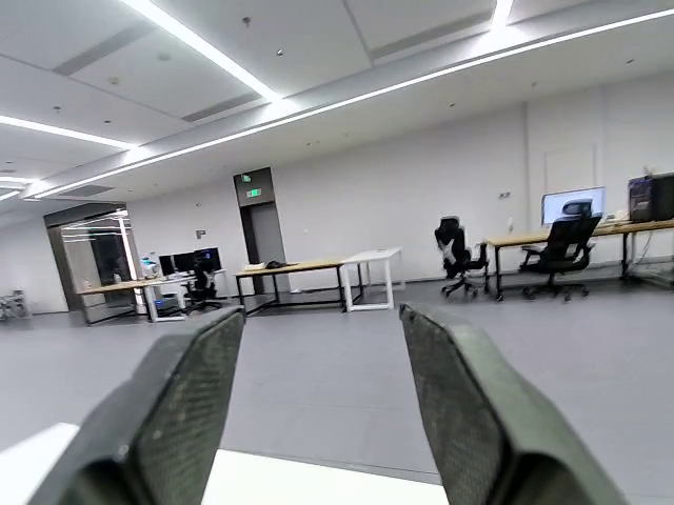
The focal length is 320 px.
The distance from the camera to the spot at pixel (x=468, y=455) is 2.4 inches.
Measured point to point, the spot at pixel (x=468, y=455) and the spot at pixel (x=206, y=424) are 2.2 inches apart.
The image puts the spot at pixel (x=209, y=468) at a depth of 2.9 inches.
